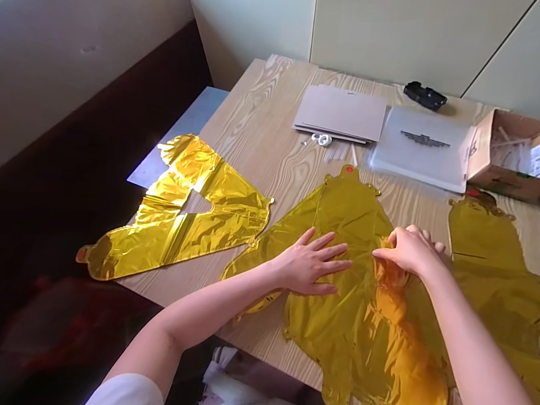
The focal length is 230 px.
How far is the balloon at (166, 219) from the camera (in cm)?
51.5
